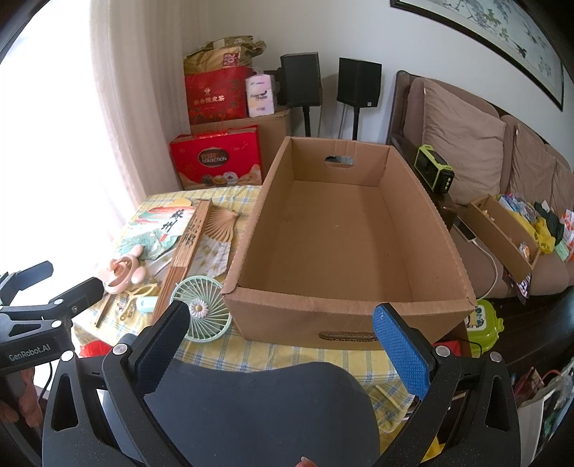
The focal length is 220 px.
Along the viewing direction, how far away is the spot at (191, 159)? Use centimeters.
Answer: That's 72.6 centimeters.
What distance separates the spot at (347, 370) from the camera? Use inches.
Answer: 8.6 inches from the camera.
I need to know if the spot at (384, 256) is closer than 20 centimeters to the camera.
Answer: nope
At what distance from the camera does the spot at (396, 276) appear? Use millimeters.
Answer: Estimated at 307 millimeters.
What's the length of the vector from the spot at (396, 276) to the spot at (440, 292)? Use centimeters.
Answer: About 10.1 centimeters, straight-line.
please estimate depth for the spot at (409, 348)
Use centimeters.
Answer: About 6.7 centimeters.
